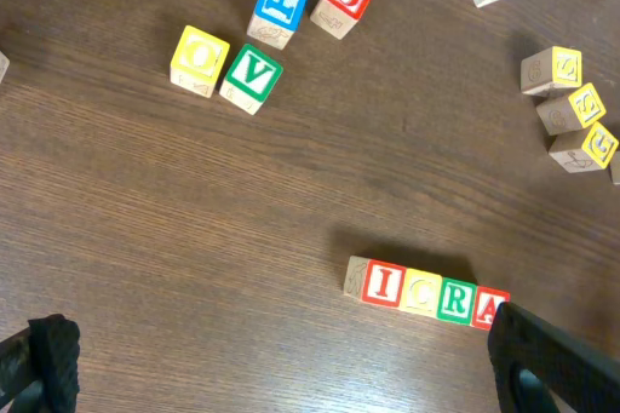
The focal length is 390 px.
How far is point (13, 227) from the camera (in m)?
0.24
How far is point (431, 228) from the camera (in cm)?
31.8
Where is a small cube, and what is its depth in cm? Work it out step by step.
Pixel: (552, 69)
Opposite edges: (547, 49), (554, 88)
Size in pixels = √((554 − 547)² + (88 − 49)²) = 40 px
Actual size ≈ 3.4 cm
Distance = focal length × actual size ÷ size in pixels = 390 × 3.4 ÷ 40 = 33.1 cm
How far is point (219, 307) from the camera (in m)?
0.27
